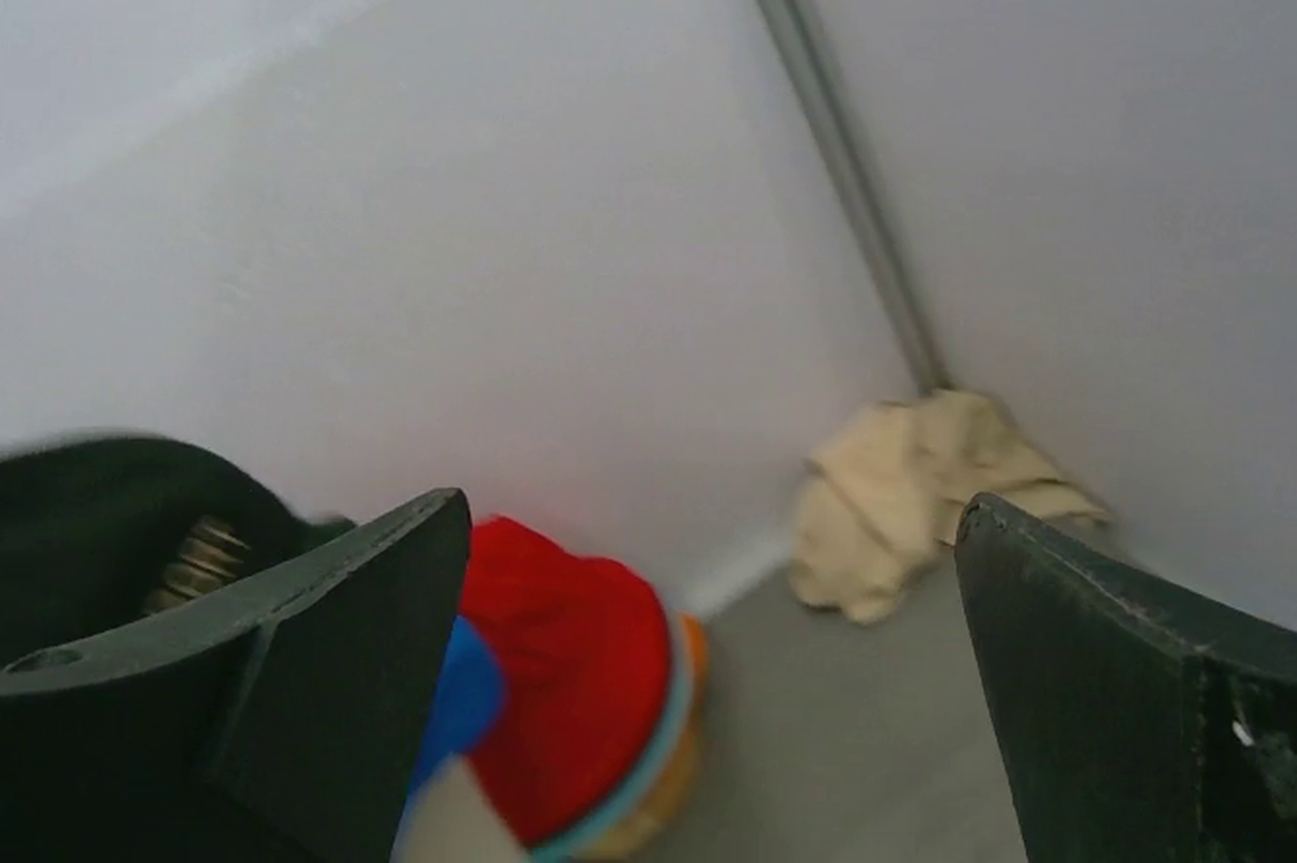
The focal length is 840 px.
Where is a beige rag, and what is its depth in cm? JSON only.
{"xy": [922, 455], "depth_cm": 71.4}
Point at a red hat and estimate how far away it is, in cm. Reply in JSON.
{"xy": [570, 616], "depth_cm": 57.2}
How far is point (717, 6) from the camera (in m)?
0.62
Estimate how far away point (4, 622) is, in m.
0.23
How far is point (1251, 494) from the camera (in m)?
0.52
